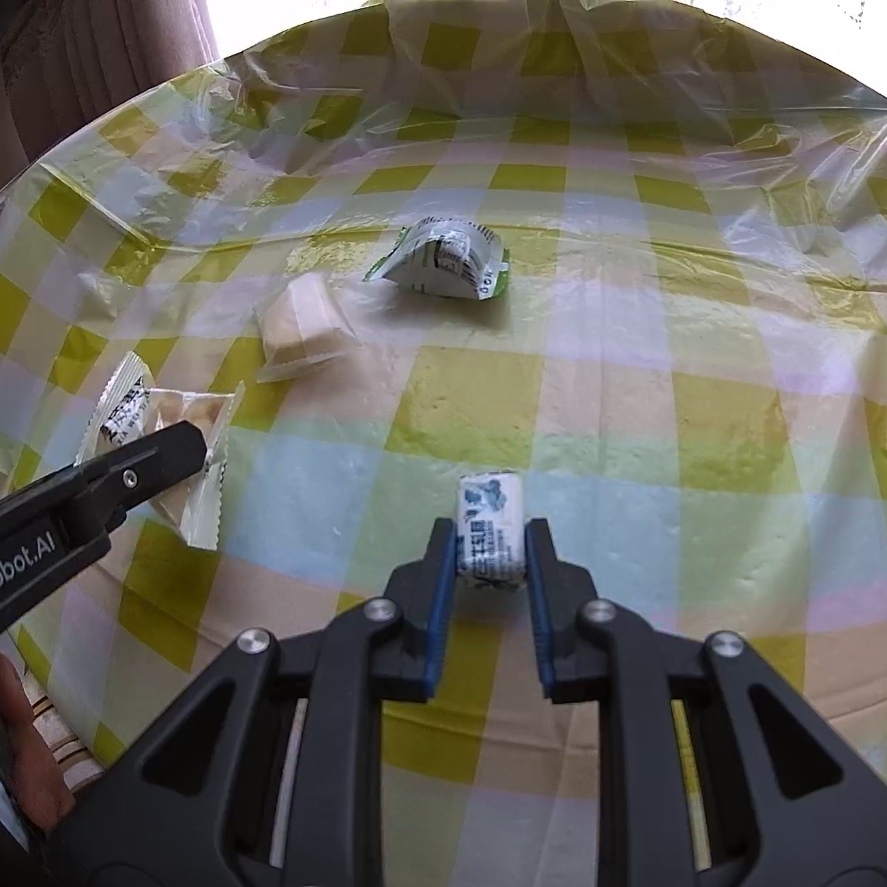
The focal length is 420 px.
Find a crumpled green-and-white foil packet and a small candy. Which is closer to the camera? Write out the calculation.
Crumpled green-and-white foil packet: pixel (449, 263), depth ≈ 18.6 cm
Small candy: pixel (490, 529), depth ≈ 11.4 cm
Comparison: 11.4 < 18.6
Answer: small candy
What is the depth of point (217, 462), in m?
0.127
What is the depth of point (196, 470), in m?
0.117
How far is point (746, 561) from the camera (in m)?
0.123
